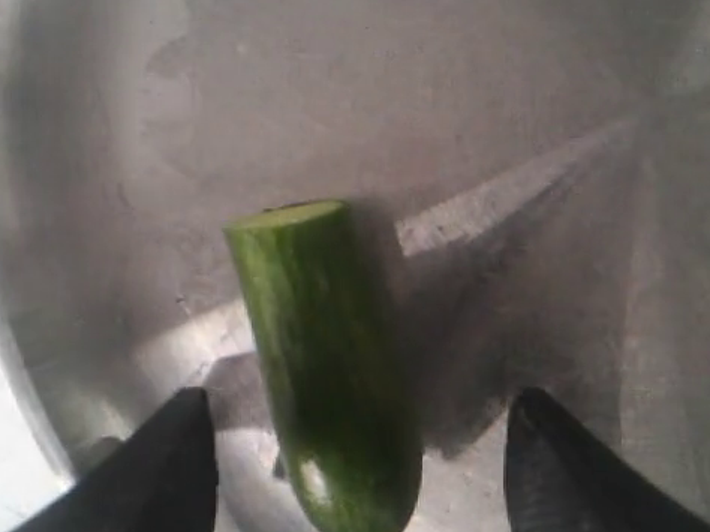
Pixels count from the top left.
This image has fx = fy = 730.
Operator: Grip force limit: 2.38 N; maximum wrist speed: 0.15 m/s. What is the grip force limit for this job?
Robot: The grip force limit is 2.38 N.
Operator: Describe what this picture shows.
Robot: A piece of green vegetable, resembling a cucumber or zucchini with one end cut off, lies in a grey metal container between two dark, blurry gripper fingers.
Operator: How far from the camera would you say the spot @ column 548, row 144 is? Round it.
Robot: about 14 centimetres
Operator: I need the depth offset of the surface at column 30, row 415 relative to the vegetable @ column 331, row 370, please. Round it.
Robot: about 3 centimetres
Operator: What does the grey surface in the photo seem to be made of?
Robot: It seems to be made of dull, scuffed metal.
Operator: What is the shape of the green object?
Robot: It is a cylinder with one flat cut end and one rounded end.
